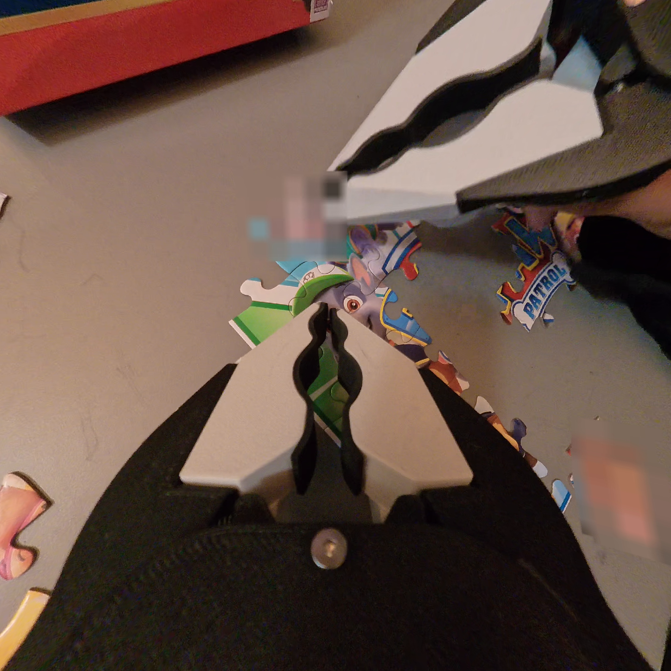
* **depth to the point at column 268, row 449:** 7.0 cm
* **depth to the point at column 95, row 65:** 12.6 cm
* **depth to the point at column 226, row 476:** 6.4 cm
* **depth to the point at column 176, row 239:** 14.1 cm
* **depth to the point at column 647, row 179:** 8.8 cm
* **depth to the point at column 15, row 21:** 10.6 cm
